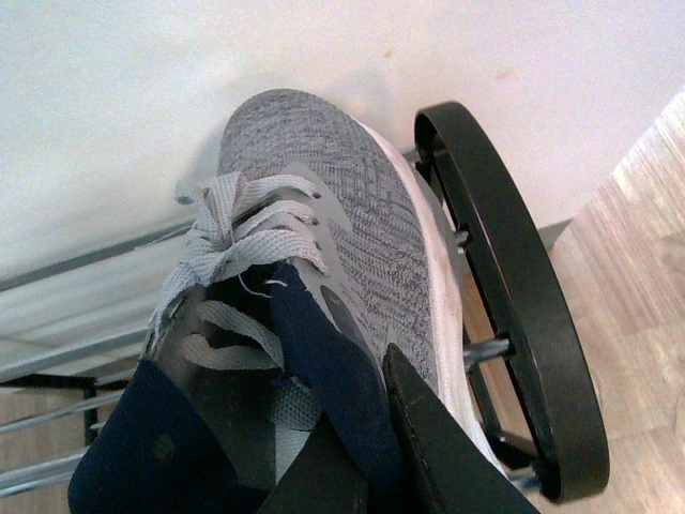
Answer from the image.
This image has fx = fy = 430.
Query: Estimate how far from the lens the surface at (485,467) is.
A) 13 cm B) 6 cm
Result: B
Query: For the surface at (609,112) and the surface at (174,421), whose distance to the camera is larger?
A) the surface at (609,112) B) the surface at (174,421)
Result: A
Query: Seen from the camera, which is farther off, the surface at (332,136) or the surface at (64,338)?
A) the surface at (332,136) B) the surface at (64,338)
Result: B
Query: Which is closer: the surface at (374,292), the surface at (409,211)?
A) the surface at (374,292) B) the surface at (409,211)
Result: A
